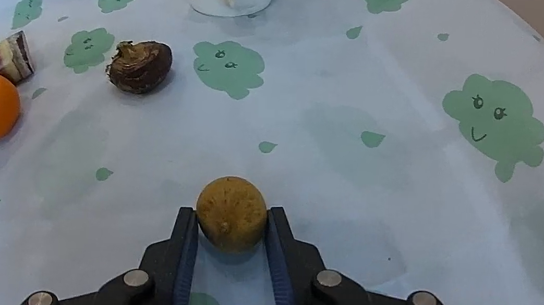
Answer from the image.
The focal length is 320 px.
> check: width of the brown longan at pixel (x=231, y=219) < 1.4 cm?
no
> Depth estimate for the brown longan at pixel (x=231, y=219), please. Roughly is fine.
11 cm
